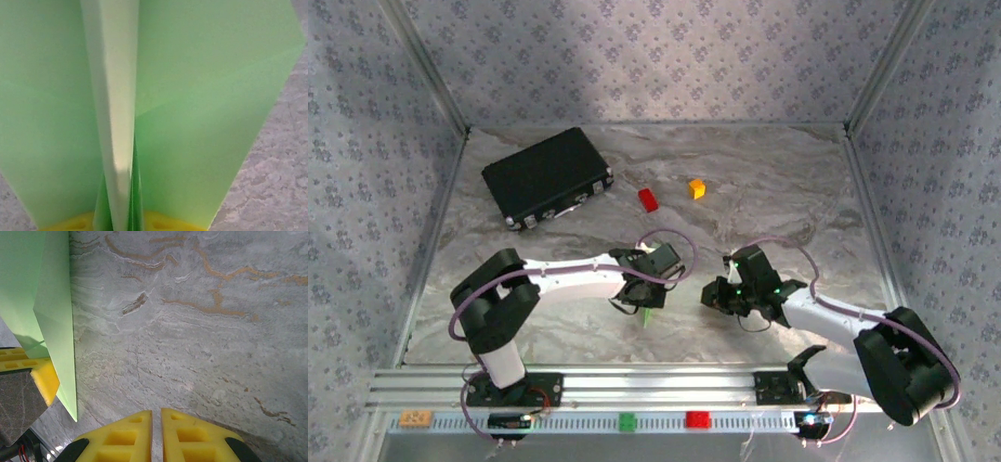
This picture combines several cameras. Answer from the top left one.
From the end effector's own viewpoint, up or down to point at the pale green paper plane at (21, 63)? Answer: up
how much to nudge the hand left or right for the pale green paper plane at (21, 63)
Answer in centimeters. Round it. Leave out the unit. Positive means left. Answer: 3
